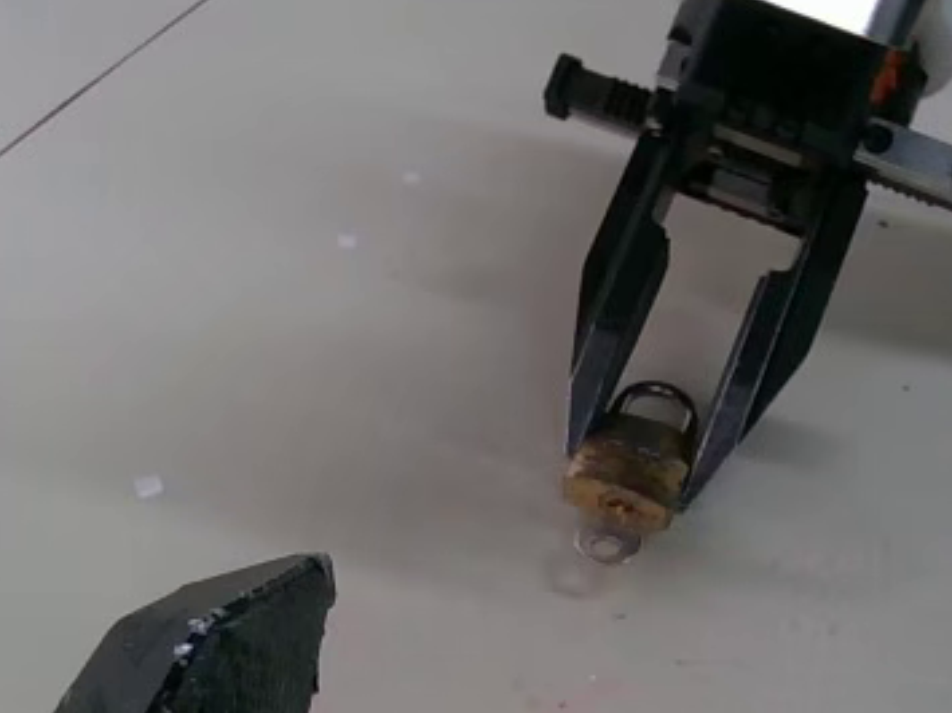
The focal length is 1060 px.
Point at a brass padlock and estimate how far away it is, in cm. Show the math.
Location: (628, 473)
Edge pixels: (574, 453), (681, 488)
Size in pixels = √((681 - 574)² + (488 - 453)²) = 113 px
Actual size ≈ 2.3 cm
Distance = focal length × actual size / size in pixels = 1060 × 2.3 / 113 = 21.6 cm
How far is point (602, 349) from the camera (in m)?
0.215
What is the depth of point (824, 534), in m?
0.215
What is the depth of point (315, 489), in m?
0.216
